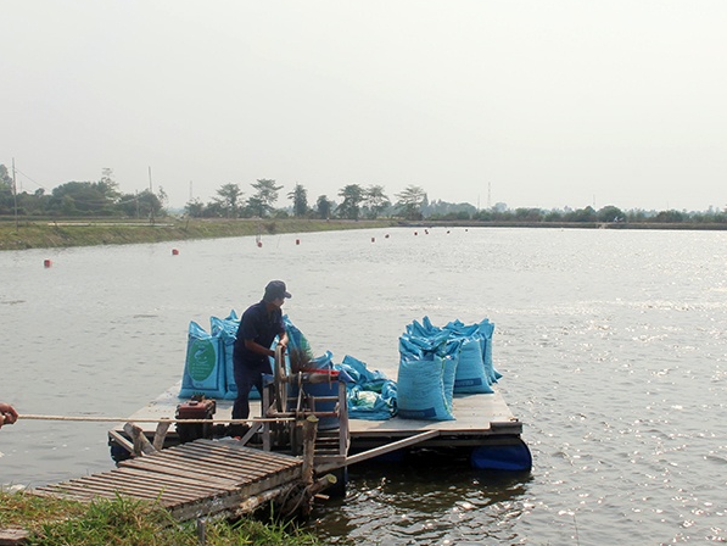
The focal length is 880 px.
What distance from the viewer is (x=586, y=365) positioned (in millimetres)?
17872

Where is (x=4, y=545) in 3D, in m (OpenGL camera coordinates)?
(-2.22, -1.68, -5.47)

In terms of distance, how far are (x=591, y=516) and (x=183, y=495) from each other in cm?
440

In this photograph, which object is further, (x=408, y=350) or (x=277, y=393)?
(x=408, y=350)

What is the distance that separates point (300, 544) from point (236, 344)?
3.00 meters

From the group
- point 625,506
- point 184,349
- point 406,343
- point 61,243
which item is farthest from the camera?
point 61,243

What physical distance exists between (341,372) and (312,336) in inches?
456

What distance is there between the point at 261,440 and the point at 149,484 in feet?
7.05

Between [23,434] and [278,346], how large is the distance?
16.6ft

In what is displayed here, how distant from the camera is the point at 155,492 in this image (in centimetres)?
681

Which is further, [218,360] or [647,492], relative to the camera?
[218,360]

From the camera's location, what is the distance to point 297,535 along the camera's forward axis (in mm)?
7360

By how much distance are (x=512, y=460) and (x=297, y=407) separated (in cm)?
284

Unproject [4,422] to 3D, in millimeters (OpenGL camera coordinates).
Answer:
(-1755, -729, -4324)

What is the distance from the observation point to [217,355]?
11552 mm

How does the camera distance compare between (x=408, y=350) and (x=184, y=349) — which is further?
(x=184, y=349)

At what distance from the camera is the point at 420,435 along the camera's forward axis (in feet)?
32.4

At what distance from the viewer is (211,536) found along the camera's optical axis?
6.37 metres

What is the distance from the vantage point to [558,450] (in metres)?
11.4

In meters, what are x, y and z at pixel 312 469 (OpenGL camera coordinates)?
(-0.48, -1.85, -8.31)

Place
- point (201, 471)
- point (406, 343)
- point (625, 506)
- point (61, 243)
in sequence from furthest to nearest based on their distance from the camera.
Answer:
point (61, 243) > point (406, 343) > point (625, 506) > point (201, 471)

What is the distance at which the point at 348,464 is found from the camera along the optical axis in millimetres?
9275

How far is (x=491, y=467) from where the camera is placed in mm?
10358
